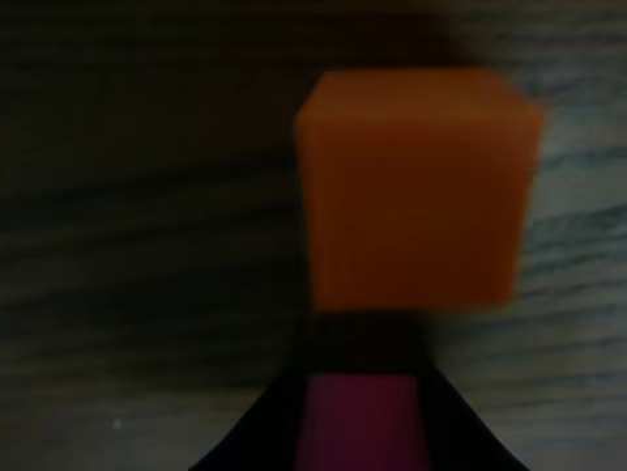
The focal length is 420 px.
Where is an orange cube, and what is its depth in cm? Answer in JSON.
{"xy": [419, 136], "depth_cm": 4.6}
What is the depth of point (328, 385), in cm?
8.8
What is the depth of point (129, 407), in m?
0.104
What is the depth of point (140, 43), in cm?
6.4
